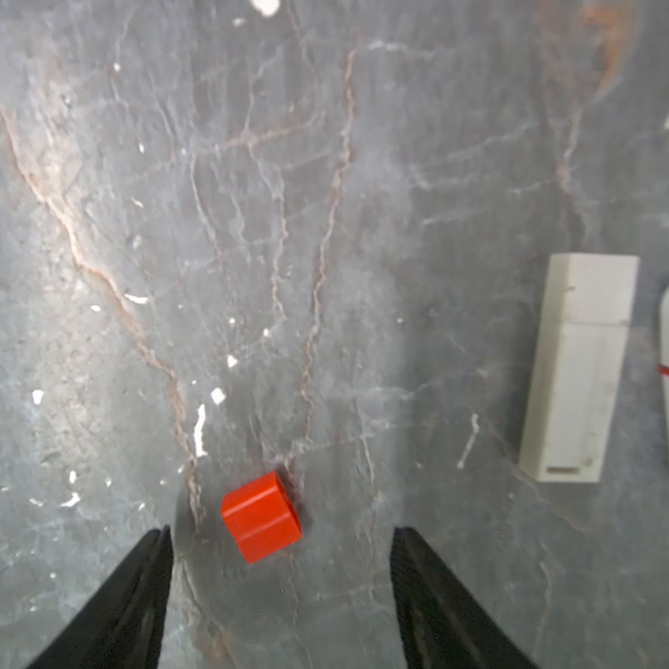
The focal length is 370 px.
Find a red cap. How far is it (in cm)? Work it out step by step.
Position in the image: (260, 517)
Edge pixels: (245, 485), (277, 550)
Span in the image = √((277 - 245)² + (550 - 485)²) = 72 px
True span ≈ 1.8 cm
Distance = focal length · true span / span in the image = 370 · 1.8 / 72 = 9.2 cm
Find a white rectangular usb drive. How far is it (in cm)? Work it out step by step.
Position in the image: (587, 305)
Edge pixels: (560, 481), (595, 254)
Span in the image = √((595 - 560)² + (481 - 254)²) = 230 px
True span ≈ 5.5 cm
Distance = focal length · true span / span in the image = 370 · 5.5 / 230 = 8.8 cm
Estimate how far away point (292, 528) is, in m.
0.097
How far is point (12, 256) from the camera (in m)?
0.089
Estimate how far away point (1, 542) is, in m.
0.100
